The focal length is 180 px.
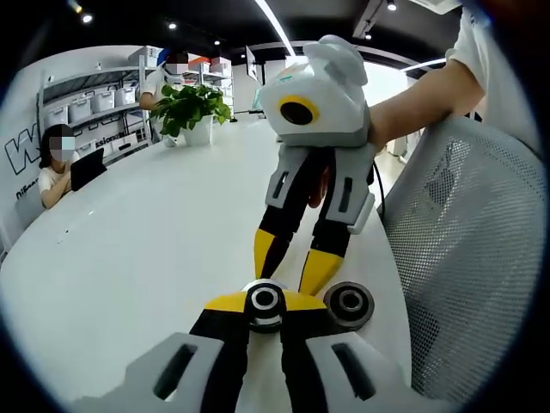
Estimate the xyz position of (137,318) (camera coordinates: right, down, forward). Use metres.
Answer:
(-0.125, 0.102, 0.110)

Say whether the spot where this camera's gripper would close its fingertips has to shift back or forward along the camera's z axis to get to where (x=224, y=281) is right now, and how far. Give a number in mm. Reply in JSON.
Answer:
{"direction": "forward", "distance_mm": 42}

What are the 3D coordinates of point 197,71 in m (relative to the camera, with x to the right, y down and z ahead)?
(-1.444, -2.659, 2.577)

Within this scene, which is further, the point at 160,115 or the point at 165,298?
the point at 160,115

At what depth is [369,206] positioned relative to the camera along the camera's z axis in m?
0.12

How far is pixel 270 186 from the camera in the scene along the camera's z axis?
0.17m

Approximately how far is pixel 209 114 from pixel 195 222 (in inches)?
24.77

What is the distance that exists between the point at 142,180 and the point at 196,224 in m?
0.33

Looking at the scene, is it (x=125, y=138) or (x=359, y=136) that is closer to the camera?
(x=359, y=136)

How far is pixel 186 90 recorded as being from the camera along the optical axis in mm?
590

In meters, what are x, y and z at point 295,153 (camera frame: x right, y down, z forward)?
(0.022, -0.051, 0.161)

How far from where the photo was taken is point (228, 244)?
0.660 ft

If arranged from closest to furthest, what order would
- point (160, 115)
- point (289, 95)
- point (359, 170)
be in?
point (289, 95) < point (359, 170) < point (160, 115)

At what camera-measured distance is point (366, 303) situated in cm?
11.2

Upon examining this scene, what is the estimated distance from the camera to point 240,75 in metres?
4.46

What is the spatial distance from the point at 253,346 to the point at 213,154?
55.4cm

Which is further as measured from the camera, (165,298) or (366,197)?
(165,298)

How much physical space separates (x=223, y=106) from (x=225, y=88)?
165.89 inches

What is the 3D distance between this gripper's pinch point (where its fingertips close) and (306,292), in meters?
0.02

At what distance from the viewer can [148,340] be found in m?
0.10

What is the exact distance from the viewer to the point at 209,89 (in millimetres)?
644

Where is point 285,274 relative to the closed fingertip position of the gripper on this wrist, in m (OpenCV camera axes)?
(0.010, 0.004, 0.050)

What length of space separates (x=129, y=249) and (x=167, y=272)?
0.09 meters

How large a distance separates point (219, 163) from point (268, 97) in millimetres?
379

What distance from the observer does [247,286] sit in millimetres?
135

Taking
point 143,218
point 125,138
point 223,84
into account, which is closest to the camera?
point 143,218

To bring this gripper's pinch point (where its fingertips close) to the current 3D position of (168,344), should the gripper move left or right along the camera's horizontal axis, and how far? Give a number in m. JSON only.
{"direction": "left", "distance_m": 0.043}
